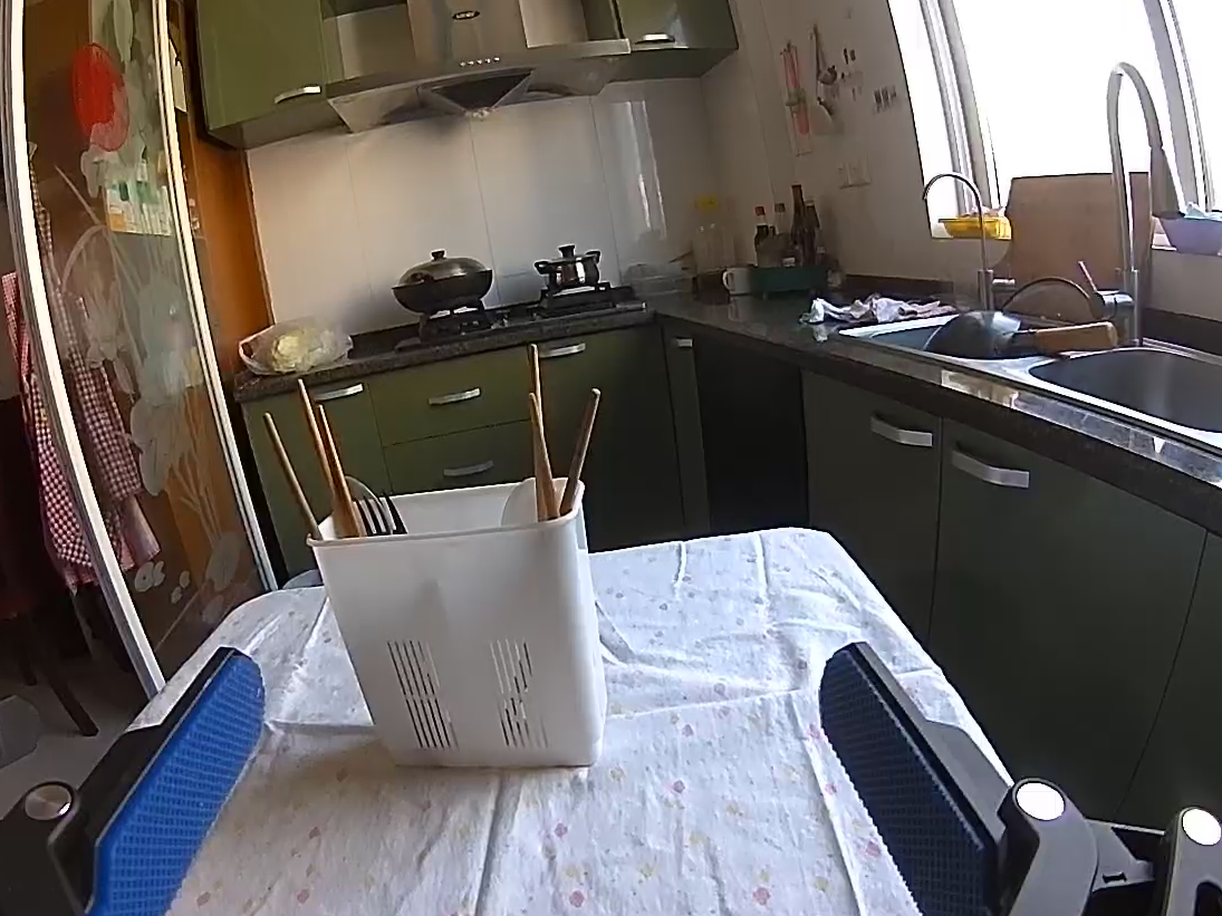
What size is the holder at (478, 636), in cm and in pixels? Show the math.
Physical span ≈ 16.6 cm
Edge pixels: (442, 491), (476, 766)
Span in the image = sqrt((476 - 442)^2 + (766 - 491)^2) = 277 px
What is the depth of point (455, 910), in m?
0.285
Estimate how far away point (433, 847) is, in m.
0.329
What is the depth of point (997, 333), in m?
0.865
